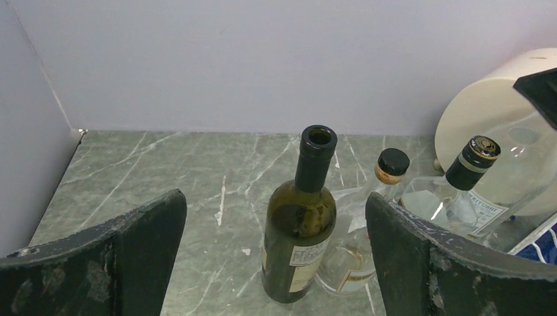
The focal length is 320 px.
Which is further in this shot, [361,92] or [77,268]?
[361,92]

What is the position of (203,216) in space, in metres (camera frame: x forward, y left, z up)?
(0.531, 0.124, -0.098)

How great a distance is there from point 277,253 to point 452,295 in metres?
0.281

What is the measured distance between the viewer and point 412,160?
2.153ft

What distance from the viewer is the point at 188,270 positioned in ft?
1.534

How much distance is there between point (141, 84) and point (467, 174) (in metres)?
0.548

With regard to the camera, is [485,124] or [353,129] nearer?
[485,124]

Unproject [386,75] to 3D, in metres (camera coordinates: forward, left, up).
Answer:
(0.604, -0.208, 0.158)

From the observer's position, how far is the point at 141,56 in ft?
1.826

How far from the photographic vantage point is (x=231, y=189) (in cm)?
57.2

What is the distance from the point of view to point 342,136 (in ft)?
2.263

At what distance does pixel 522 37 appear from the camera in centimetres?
55.7

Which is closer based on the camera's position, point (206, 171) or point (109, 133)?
point (206, 171)

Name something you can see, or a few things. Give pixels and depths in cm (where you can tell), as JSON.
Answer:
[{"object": "upright clear glass bottle", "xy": [525, 154]}, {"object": "dark green bottle", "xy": [300, 223], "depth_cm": 30.8}, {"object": "clear labelled bottle", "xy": [461, 194]}]

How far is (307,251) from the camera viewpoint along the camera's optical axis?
32.4cm

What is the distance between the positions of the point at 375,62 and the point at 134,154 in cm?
48.8

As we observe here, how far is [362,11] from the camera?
1.700 feet

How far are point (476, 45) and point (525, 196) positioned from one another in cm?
33.9
